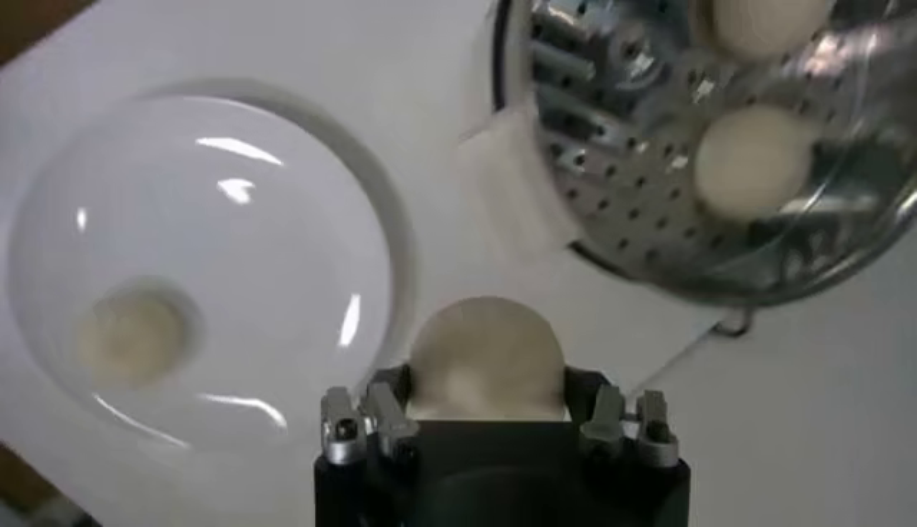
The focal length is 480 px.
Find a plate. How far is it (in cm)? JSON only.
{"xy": [195, 199], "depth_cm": 42.2}
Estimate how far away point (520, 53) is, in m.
0.275
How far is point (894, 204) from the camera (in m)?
0.300
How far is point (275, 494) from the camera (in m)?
0.486
